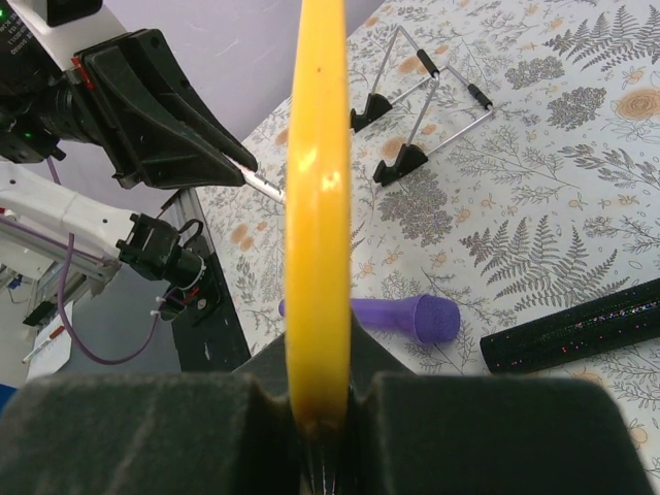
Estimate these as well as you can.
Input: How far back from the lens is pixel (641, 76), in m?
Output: 0.420 m or so.
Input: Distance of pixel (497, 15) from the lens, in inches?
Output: Around 23.8 in.
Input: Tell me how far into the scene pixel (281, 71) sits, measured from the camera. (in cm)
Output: 87.0 cm.
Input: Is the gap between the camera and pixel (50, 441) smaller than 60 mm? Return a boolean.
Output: true
